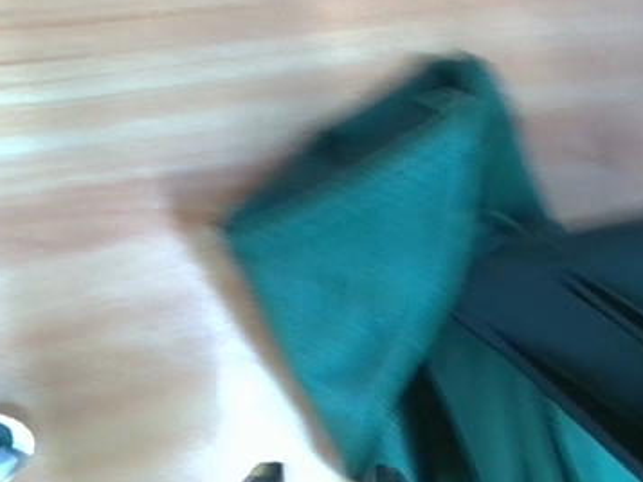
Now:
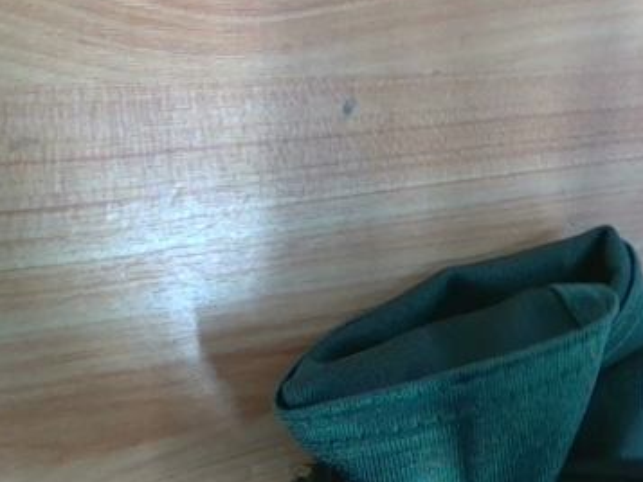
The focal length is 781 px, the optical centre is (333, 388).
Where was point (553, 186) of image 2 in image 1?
[427, 42]
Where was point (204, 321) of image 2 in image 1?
[153, 146]
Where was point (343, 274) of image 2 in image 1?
[260, 111]
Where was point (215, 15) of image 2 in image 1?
out of view
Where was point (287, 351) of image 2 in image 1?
[222, 173]
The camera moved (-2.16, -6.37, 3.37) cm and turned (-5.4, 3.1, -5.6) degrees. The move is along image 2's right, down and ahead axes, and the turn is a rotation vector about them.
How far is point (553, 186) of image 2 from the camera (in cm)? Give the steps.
In image 1: (427, 42)
Lens distortion: small
With the camera's turn undone = (427, 42) rotated by (5.4, -3.1, 5.6) degrees = (426, -38)
Parallax in y = -38 − 186 = -224 px
Pixels from centre = -38 − 388 = -426 px
Depth = (focal length × move down − pixels from centre × move ahead) ÷ parallax = (781 × (-6.37) − (-426) × 3.37) ÷ (-224) = (-4974.97 − (-1435.62)) ÷ (-224) = -3539.35 ÷ (-224) = 15.8 cm
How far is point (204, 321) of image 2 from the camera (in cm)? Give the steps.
In image 1: (153, 146)
Lens distortion: small
With the camera's turn undone = (153, 146) rotated by (5.4, -3.1, 5.6) degrees = (130, 39)
Parallax in y = 39 − 321 = -282 px
Pixels from centre = 39 − 388 = -349 px
Depth = (focal length × move down − pixels from centre × move ahead) ÷ parallax = (781 × (-6.37) − (-349) × 3.37) ÷ (-282) = (-4974.97 − (-1176.13)) ÷ (-282) = -3798.84 ÷ (-282) = 13.5 cm
